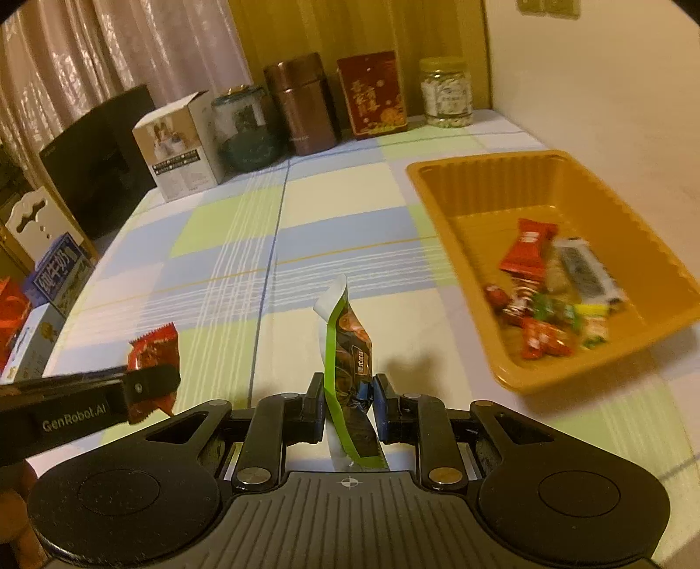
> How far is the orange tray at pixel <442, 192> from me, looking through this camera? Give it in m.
0.34 meters
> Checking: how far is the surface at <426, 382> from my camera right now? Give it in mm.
236 millimeters
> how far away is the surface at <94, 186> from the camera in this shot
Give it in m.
0.70 meters
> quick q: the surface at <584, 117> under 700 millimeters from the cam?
yep
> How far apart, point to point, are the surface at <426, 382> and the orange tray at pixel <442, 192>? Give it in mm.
215 millimeters
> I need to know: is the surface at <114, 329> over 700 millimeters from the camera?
nope
